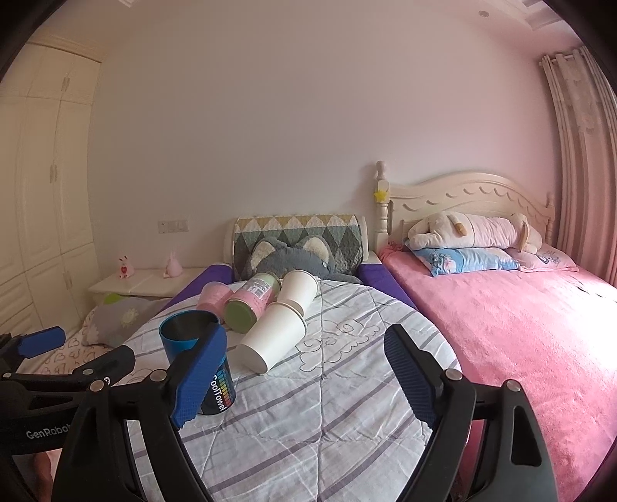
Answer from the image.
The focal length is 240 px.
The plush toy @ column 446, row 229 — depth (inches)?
42.0
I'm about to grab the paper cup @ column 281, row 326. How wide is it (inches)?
2.3
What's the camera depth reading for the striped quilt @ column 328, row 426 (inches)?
8.1
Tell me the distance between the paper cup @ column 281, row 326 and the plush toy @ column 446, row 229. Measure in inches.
43.8
